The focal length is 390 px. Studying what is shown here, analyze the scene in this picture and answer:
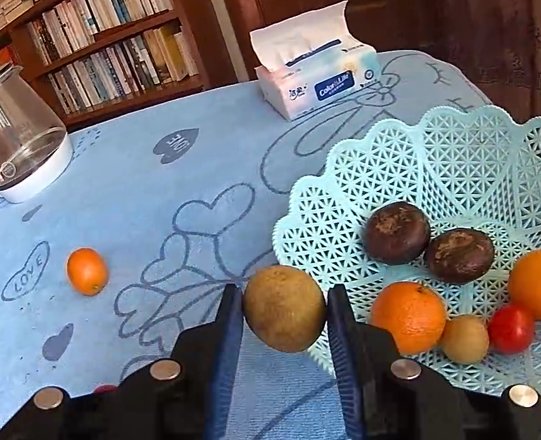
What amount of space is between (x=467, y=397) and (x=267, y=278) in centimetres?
6.9

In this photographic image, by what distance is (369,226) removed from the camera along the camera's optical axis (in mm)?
237

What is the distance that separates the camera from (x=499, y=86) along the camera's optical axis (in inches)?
34.17

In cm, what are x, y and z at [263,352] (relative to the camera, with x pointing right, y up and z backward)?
(-0.5, -7.9, -22.2)

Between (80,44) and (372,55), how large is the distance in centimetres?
135.8

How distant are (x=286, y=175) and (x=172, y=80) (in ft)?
3.833

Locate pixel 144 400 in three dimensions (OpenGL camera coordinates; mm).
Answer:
(-26, -36, -70)

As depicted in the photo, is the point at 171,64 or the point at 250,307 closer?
the point at 250,307

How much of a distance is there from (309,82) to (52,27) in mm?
1432

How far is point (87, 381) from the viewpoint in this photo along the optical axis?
23.7 centimetres

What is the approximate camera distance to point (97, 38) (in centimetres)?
127.6

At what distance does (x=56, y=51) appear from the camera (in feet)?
4.436

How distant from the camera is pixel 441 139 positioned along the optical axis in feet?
0.841

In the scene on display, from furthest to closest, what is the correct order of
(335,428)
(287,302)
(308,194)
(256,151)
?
(256,151) → (308,194) → (335,428) → (287,302)

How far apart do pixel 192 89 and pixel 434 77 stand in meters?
1.057

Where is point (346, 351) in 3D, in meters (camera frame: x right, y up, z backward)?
(0.019, -0.033, -0.091)

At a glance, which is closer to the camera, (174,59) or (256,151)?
(256,151)

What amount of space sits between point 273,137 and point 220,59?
1072mm

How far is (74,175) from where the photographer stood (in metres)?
0.489

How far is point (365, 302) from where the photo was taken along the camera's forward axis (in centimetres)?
21.8

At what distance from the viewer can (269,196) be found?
0.329 m

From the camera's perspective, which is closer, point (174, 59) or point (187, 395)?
point (187, 395)

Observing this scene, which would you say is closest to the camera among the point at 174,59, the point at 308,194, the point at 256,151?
the point at 308,194
